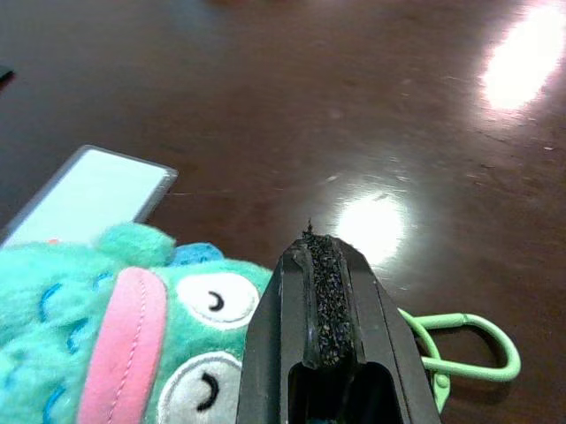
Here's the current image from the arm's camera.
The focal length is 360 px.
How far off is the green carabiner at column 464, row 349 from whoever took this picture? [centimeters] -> 11.3 cm
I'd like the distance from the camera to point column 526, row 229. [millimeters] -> 134 mm
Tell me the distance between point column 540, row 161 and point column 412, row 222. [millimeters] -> 63 mm
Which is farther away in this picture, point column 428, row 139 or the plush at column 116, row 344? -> Point column 428, row 139
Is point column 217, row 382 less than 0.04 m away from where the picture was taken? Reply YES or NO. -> NO
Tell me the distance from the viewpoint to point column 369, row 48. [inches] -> 8.3 in
